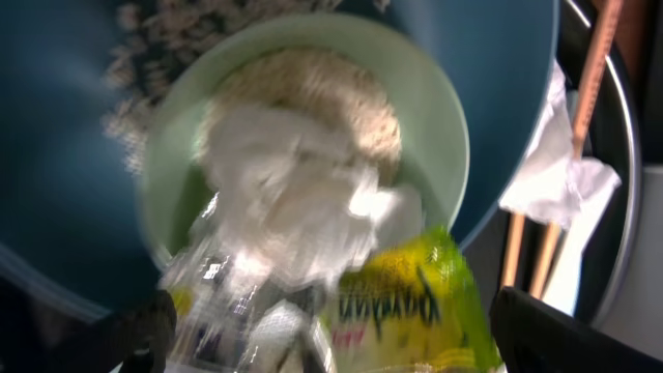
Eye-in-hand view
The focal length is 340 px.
<question>So which is further, the point at 118,359 or the point at 426,137?</question>
<answer>Looking at the point at 118,359 and the point at 426,137, the one further back is the point at 426,137.</answer>
<question>How far from the camera would you say the point at 542,60 is?</question>
<answer>The point at 542,60 is at a depth of 125 millimeters.</answer>
<question>What is the depth value of the point at 46,16?</question>
<answer>Relative to the camera, the point at 46,16 sits at a depth of 106 millimeters.</answer>
<question>Please compare the point at 388,90 and the point at 521,204 and say which is nearer to the camera.</question>
<answer>Checking the point at 388,90 against the point at 521,204, the one with less depth is the point at 388,90.</answer>
